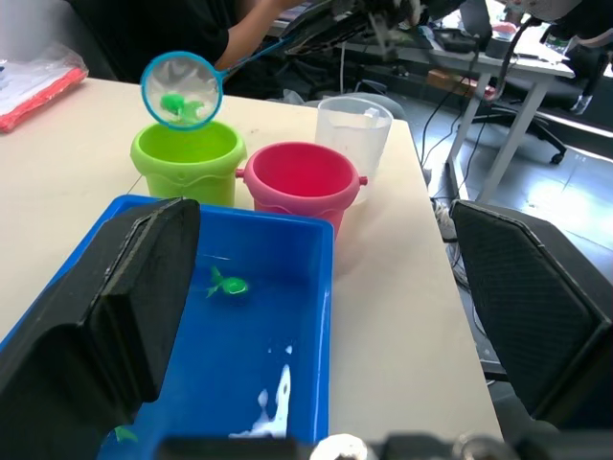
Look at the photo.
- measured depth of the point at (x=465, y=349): 34 cm
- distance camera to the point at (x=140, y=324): 6 cm
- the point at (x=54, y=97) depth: 64 cm
